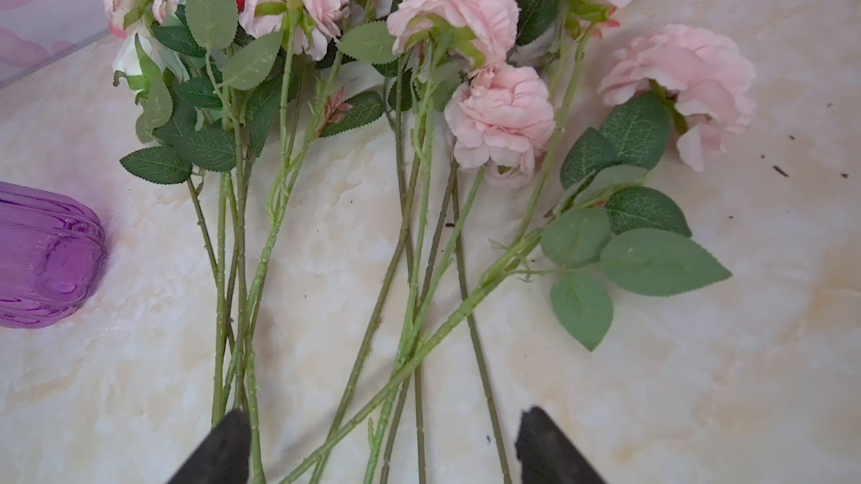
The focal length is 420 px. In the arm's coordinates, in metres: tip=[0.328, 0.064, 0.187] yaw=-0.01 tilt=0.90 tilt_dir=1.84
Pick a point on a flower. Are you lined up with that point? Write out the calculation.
Flower: at (498, 113)
Going straight down, the gripper lands at: (472, 398)
Gap right in the picture ≈ 0.035 m
Gap up in the picture ≈ 0.142 m
Picture right, in the arm's axes = (cos(yaw), sin(yaw)) = (cos(-0.01), sin(-0.01)) = (1.000, -0.010)
Picture up, in the arm's axes = (-sin(yaw), cos(yaw)) = (0.010, 1.000)
Move = gap right × picture right + gap up × picture up = 0.035 × (1.000, -0.010) + 0.142 × (0.010, 1.000) = (0.036, 0.142) m
New position = tip + move = (0.328, 0.064) + (0.036, 0.142) = (0.364, 0.206) m
Distance to move = √(0.036² + 0.142²) = 0.146 m
Lined up (within 0.02 m)? 0.146 ≥ 0.02, so no
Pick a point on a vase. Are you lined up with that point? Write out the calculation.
Vase: at (13, 242)
Going straight down, the gripper lands at: (472, 398)
Gap right in the picture ≈ -0.365 m
Gap up in the picture ≈ 0.111 m
Picture right, in the arm's axes = (cos(yaw), sin(yaw)) = (cos(-0.01), sin(-0.01)) = (1.000, -0.010)
Picture up, in the arm's axes = (-sin(yaw), cos(yaw)) = (0.010, 1.000)
Move = gap right × picture right + gap up × picture up = -0.365 × (1.000, -0.010) + 0.111 × (0.010, 1.000) = (-0.364, 0.115) m
New position = tip + move = (0.328, 0.064) + (-0.364, 0.115) = (-0.036, 0.179) m
Distance to move = √((-0.364)² + 0.115²) = 0.382 m
Lined up (within 0.02 m)? 0.382 ≥ 0.02, so no
